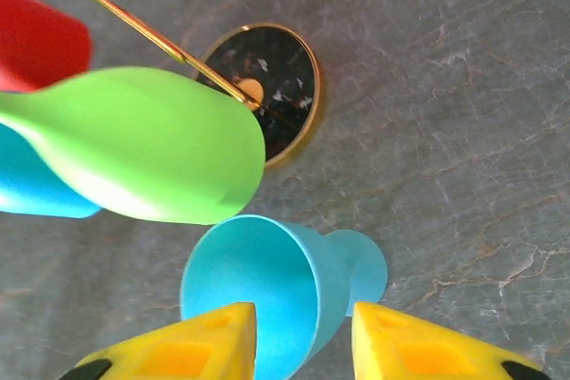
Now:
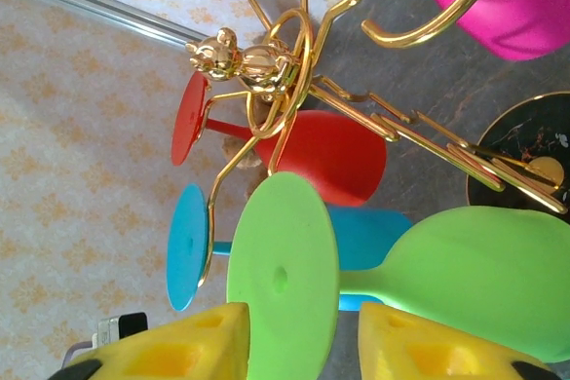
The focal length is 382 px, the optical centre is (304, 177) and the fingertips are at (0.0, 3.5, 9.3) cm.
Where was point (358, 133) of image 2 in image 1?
[54, 21]
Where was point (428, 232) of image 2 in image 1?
[107, 76]
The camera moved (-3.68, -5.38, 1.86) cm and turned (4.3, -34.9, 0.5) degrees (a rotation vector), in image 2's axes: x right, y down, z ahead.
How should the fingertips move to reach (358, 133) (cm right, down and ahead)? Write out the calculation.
Same point in image 1: (54, 21)
Lens distortion: small
Without the rotation = (54, 21) rotated by (-4.3, 34.9, -0.5) degrees = (317, 77)
Disparity in y = 77 − 133 = -56 px
Pixels from centre = 77 − 177 = -100 px
Depth = (focal length × move down − pixels from centre × move ahead) / disparity = (382 × (-5.38) − (-100) × 1.86) / (-56) = (-2055.16 − (-186)) / (-56) = -1869.16 / (-56) = 33.4 cm
Right of the camera = (x − centre x) × depth / focal length = (358 − 304) × 33.4 / 382 = 4.7 cm
Down from the camera = (y − centre y) × depth / focal length = (133 − 177) × 33.4 / 382 = -3.8 cm
Offset = (right, down, depth) − fingertips = (4.7, -3.8, 33.4) − (0.0, 3.5, 9.3) = (4.7, -7.3, 24.1) cm
Between the fingers? no
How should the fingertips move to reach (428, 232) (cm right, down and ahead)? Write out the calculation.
Same point in image 1: (107, 76)
Lens distortion: small
Without the rotation = (107, 76) rotated by (-4.3, 34.9, -0.5) degrees = (356, 116)
Disparity in y = 116 − 232 = -116 px
Pixels from centre = 116 − 177 = -61 px
Depth = (focal length × move down − pixels from centre × move ahead) / disparity = (382 × (-5.38) − (-61) × 1.86) / (-116) = (-2055.16 − (-113.46)) / (-116) = -1941.7 / (-116) = 16.7 cm
Right of the camera = (x − centre x) × depth / focal length = (428 − 304) × 16.7 / 382 = 5.4 cm
Down from the camera = (y − centre y) × depth / focal length = (232 − 177) × 16.7 / 382 = 2.4 cm
Offset = (right, down, depth) − fingertips = (5.4, 2.4, 16.7) − (0.0, 3.5, 9.3) = (5.4, -1.1, 7.4) cm
Between the fingers? no
